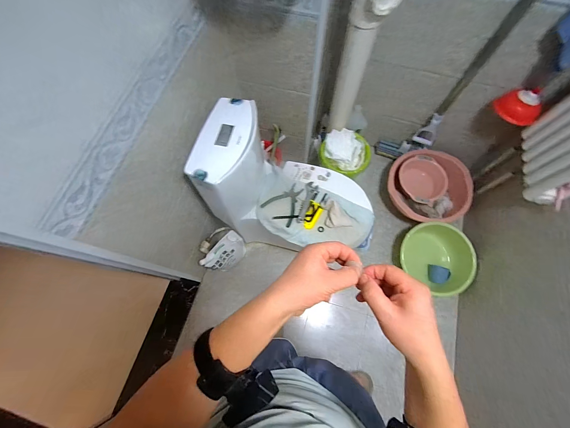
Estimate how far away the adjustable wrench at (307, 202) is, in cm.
102.1
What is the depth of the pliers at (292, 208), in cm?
102.1
